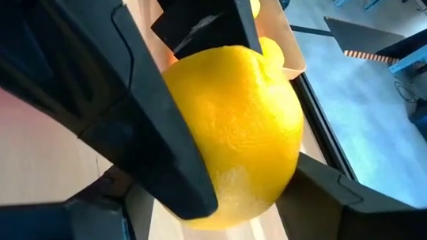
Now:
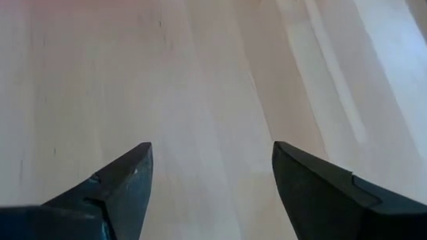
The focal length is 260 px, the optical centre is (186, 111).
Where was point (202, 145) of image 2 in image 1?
out of view
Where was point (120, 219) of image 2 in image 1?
on the gripper
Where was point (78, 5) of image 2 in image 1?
[16, 135]
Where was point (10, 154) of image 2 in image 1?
out of view
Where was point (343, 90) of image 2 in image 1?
[255, 222]
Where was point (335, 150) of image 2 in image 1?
out of view
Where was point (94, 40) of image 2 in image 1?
[26, 174]
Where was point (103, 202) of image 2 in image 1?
on the gripper
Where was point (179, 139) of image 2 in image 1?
out of view
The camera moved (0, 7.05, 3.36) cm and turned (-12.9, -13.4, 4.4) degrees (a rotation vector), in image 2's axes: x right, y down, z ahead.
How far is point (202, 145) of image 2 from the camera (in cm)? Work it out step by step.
Same point in image 1: out of view, so can't triangulate
Depth by eye ≈ 21.3 cm
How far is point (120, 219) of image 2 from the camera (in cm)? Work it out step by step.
Same point in image 1: it moves with the camera, so can't triangulate
Depth by eye ≈ 7.0 cm
